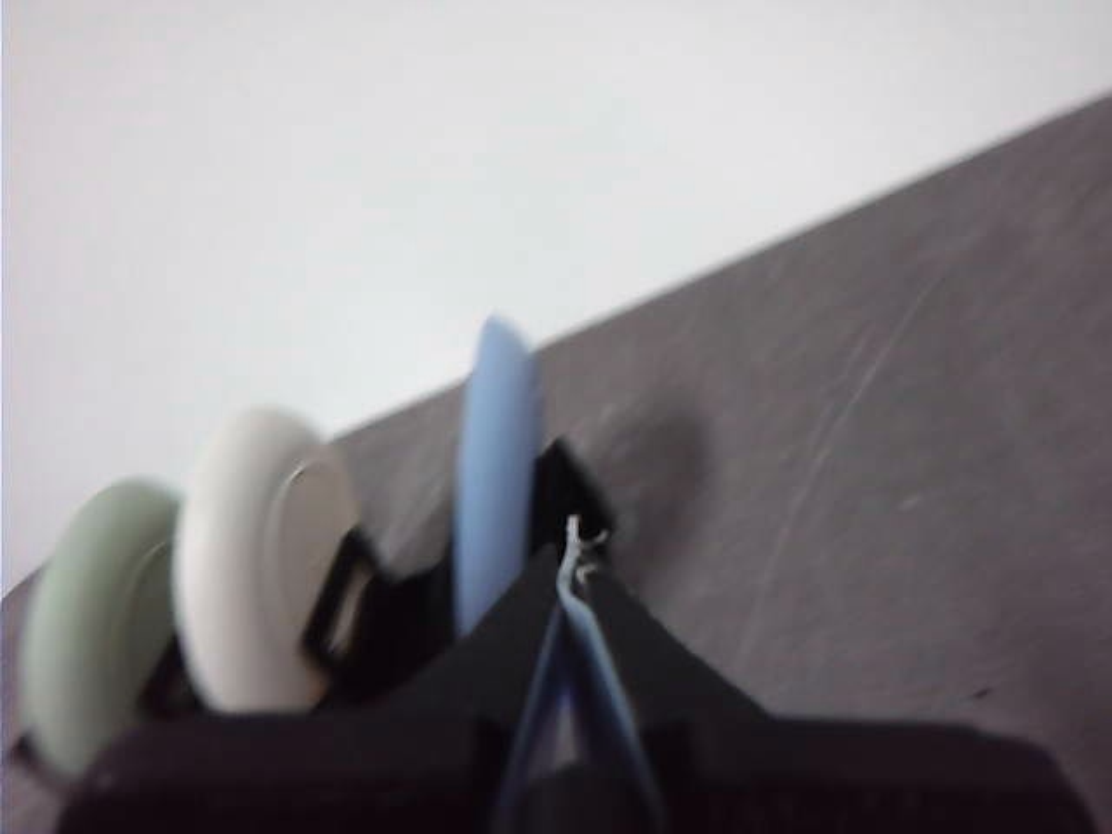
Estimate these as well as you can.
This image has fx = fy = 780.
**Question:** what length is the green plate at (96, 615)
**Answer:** 17.8 centimetres.

